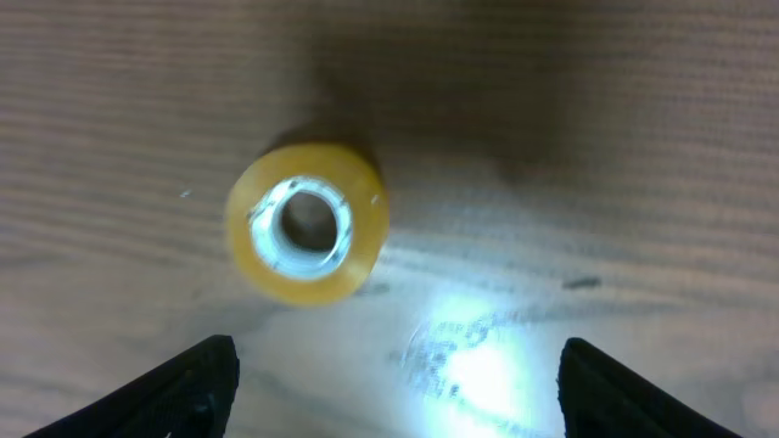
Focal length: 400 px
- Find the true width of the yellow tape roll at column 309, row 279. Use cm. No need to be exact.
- 6 centimetres
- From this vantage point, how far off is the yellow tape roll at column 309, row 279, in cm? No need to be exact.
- Estimated at 14 centimetres.
